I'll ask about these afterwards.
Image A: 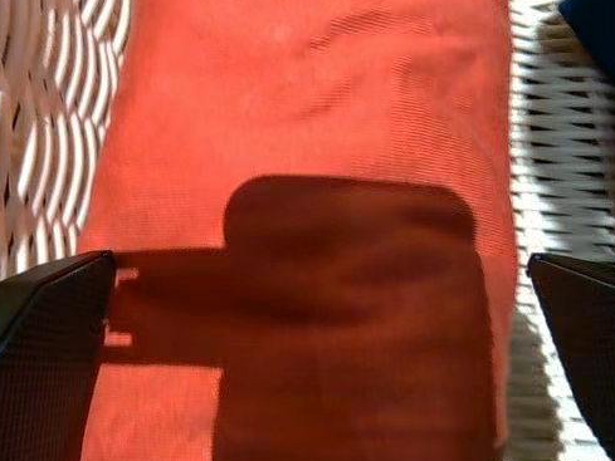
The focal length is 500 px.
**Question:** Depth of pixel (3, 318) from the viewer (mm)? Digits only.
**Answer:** 70

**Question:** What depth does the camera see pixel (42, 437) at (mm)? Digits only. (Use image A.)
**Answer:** 74

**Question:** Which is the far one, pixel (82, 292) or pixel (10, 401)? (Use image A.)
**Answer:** pixel (82, 292)

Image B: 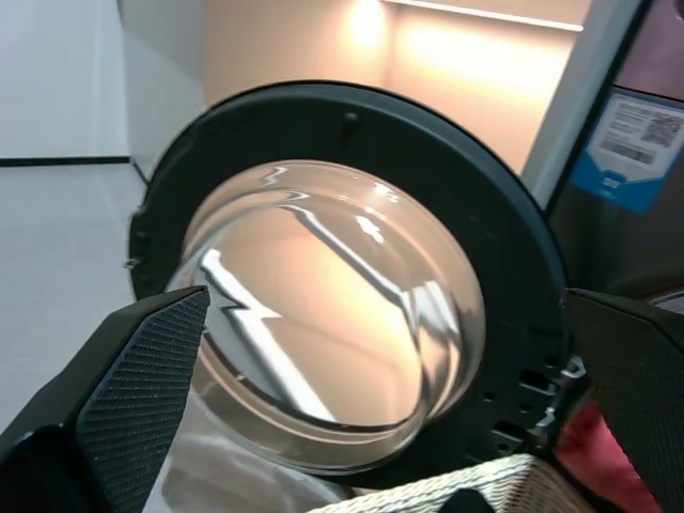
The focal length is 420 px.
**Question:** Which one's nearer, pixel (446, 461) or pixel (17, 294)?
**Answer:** pixel (446, 461)

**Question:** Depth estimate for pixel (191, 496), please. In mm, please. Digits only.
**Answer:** 625

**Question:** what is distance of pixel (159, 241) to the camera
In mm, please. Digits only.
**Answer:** 392

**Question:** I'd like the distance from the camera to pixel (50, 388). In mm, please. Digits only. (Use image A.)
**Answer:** 77

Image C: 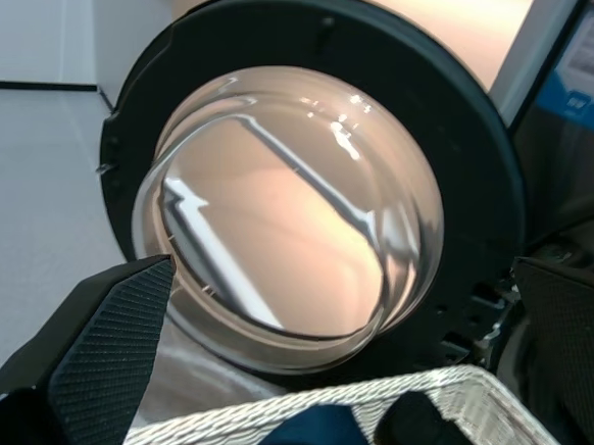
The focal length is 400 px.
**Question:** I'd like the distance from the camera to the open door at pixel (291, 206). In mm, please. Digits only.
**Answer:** 340

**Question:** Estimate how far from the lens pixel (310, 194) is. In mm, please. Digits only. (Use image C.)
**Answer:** 328

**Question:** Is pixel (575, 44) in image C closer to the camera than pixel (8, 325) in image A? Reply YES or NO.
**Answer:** NO

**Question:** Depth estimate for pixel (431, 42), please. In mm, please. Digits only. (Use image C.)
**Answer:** 271

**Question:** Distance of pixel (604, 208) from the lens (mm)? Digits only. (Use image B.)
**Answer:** 315

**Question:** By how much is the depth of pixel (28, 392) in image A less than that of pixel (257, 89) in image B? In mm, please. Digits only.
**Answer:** 253

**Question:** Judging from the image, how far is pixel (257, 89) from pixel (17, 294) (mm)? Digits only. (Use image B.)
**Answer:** 888

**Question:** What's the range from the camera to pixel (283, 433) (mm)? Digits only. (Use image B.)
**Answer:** 407

